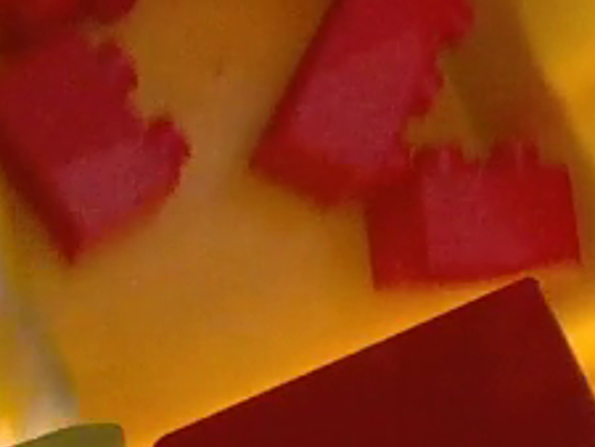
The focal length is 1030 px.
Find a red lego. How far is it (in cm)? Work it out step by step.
Location: (88, 162)
Edge pixels: (24, 56), (135, 214)
Size in pixels = √((135 - 24)² + (214 - 56)²) = 193 px
True size ≈ 3.2 cm
Depth = focal length · true size / size in pixels = 1030 · 3.2 / 193 = 17.1 cm
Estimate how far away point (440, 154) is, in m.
0.19
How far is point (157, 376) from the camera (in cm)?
19.3
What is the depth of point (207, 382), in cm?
19.6
